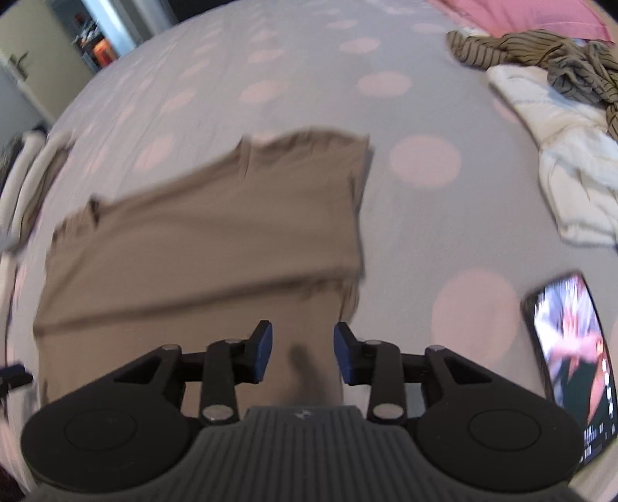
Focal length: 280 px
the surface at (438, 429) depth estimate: 5 cm
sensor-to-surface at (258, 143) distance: 31 cm
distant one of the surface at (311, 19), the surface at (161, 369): The surface at (311, 19)
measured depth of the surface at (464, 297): 19 cm
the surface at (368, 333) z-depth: 19 cm
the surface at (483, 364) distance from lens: 16 cm
